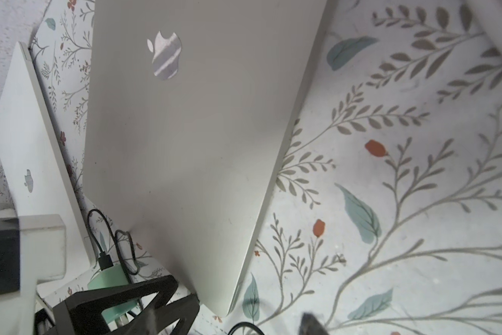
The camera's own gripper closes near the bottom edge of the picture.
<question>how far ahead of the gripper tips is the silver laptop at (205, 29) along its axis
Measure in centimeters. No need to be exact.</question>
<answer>Approximately 13cm.</answer>
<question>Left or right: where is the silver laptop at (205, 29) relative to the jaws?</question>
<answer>Easy: left.</answer>
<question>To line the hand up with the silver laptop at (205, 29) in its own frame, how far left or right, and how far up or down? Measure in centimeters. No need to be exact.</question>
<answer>Shift 2cm left and 10cm up.</answer>
